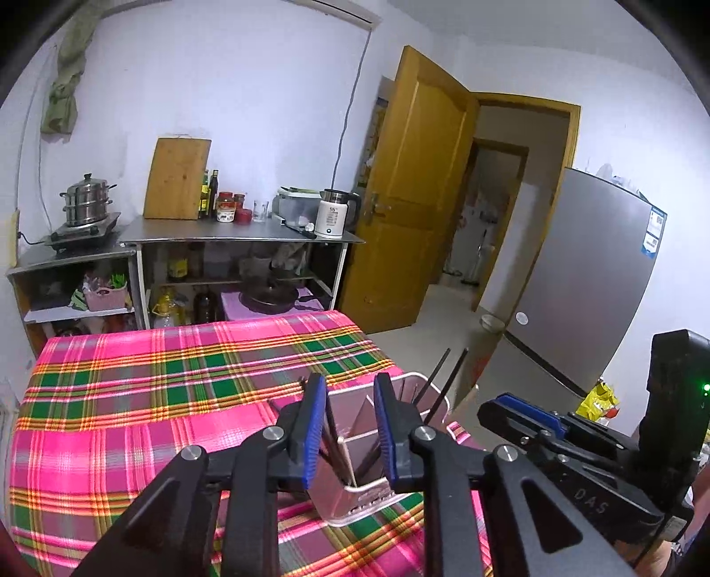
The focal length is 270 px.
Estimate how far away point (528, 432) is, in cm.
12.2
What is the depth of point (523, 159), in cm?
218.0
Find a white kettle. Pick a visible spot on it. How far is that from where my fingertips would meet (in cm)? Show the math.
Where the fingertips would meet: pixel (351, 381), depth ~ 13.1 cm
White kettle: pixel (331, 217), depth ~ 126.7 cm
Ahead = object depth - fingertip depth = 126.7 - 13.1 = 113.6 cm
Right of the fingertips ~ -9.7 cm
Down from the fingertips ~ -48.6 cm
Distance = sqrt(ahead**2 + right**2 + down**2) = sqrt(113.6**2 + (-9.7)**2 + (-48.6)**2) = 123.9 cm
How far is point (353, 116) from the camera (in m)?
1.445
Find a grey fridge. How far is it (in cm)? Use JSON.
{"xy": [580, 299], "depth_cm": 76.1}
